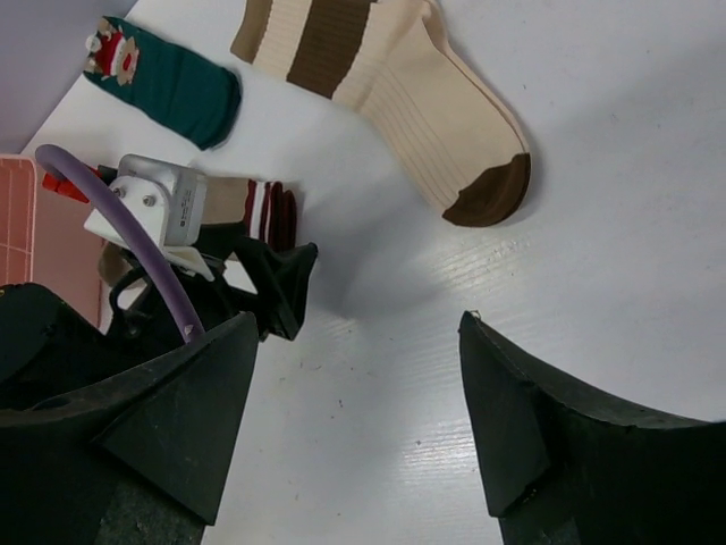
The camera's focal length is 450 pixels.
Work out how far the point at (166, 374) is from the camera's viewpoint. It's roughly 9.3 centimeters from the lens.
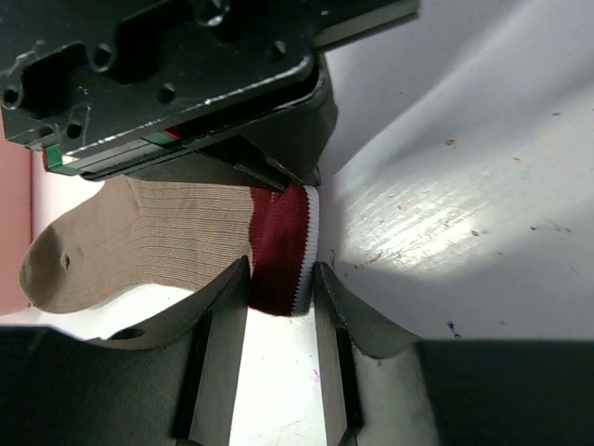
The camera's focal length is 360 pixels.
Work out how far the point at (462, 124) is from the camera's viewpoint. It's roughly 12.1 centimeters from the lens.
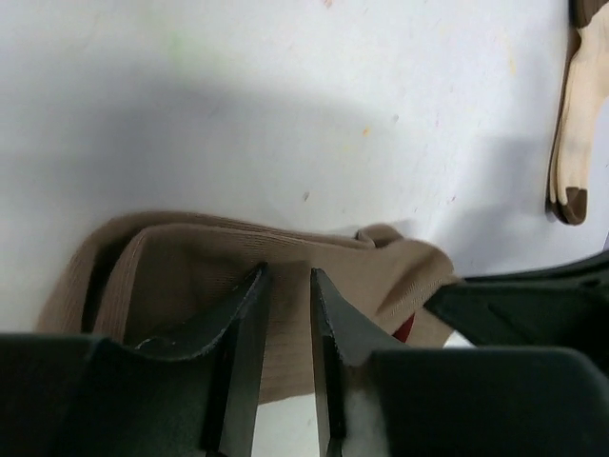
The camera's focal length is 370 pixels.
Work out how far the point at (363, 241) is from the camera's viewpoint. It's roughly 18.5 centimeters from the lens.
